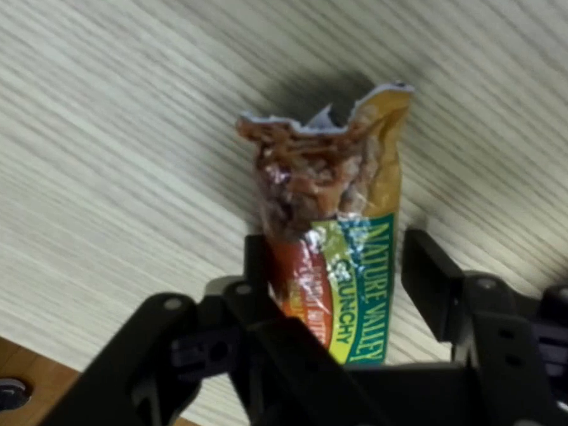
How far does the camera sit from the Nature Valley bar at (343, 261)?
Around 13.6 cm

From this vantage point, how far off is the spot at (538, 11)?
Around 13.0 cm

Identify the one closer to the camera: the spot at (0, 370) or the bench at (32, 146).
The bench at (32, 146)

